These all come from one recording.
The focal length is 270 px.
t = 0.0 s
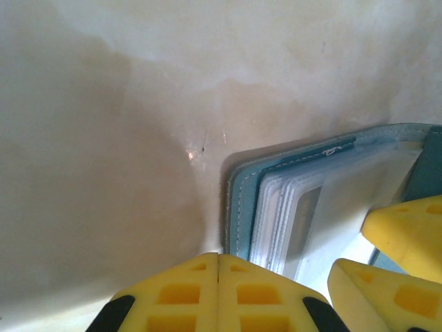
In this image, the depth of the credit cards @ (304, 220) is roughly 10.8cm.
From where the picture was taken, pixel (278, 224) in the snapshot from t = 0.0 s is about 10.2cm away.
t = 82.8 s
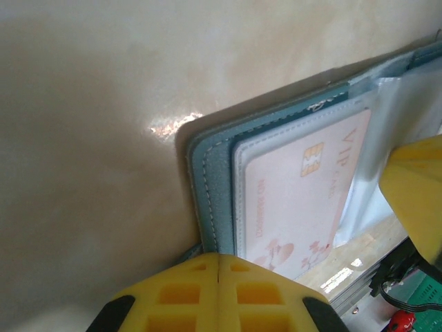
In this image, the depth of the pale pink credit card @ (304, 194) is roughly 9.9cm.
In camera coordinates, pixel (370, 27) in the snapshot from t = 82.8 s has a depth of 8.7cm.
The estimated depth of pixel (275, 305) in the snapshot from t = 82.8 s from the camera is 6.1cm.
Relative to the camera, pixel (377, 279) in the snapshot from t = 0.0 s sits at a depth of 8.6cm.
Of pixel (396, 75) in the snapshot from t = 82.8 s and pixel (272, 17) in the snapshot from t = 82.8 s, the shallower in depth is pixel (272, 17) in the snapshot from t = 82.8 s.
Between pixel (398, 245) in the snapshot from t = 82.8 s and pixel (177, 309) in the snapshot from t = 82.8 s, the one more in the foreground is pixel (177, 309) in the snapshot from t = 82.8 s.
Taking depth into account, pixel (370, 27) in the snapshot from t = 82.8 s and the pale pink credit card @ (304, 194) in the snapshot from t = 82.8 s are 5.9cm apart.
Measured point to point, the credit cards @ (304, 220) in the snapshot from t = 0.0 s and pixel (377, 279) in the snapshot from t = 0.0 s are 3.1cm apart.
